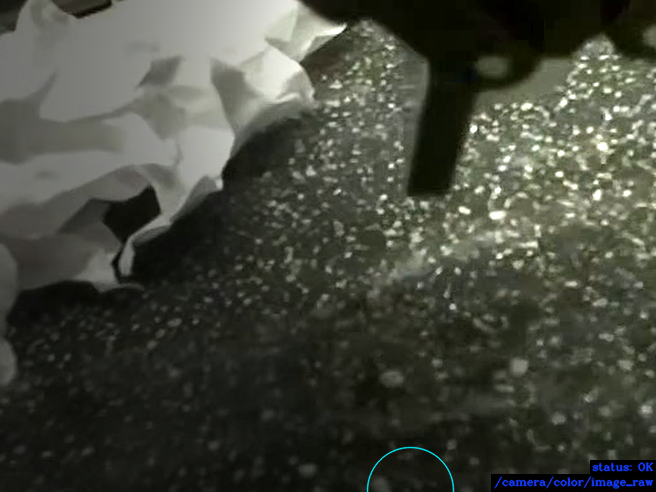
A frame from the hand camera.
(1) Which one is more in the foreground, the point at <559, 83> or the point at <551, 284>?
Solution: the point at <551, 284>
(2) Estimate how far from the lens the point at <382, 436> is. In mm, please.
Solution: 173 mm
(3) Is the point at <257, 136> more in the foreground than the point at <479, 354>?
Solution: no
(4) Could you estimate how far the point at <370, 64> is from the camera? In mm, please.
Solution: 285 mm
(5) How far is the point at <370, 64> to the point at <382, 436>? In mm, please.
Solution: 143 mm
